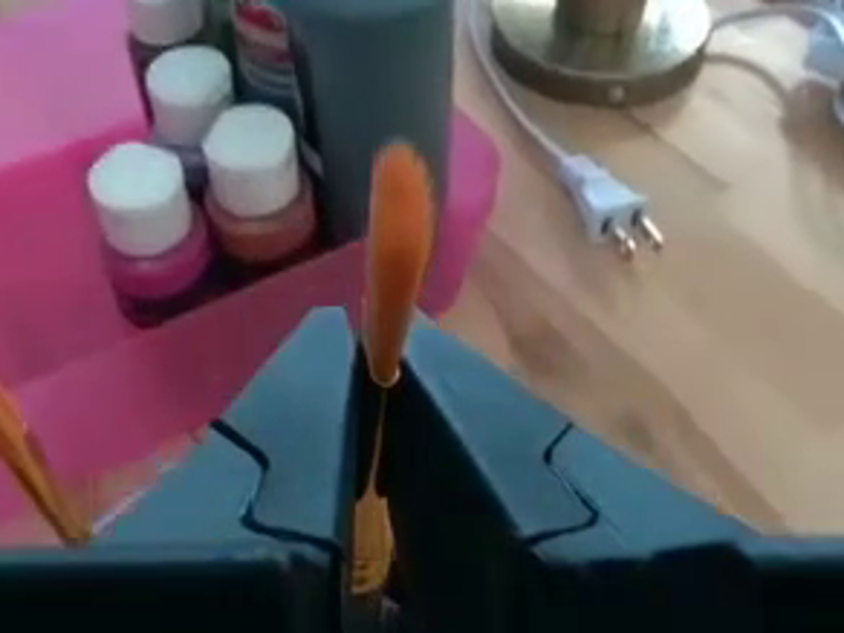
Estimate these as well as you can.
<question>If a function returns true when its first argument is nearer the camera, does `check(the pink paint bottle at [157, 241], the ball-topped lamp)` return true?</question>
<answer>yes</answer>
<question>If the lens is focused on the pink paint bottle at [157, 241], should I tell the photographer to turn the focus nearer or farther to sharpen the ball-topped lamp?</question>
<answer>farther</answer>
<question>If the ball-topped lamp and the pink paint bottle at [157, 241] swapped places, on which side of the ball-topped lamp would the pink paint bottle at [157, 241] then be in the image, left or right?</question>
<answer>right</answer>
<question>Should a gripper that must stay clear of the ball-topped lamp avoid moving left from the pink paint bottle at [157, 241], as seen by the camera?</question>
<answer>no</answer>
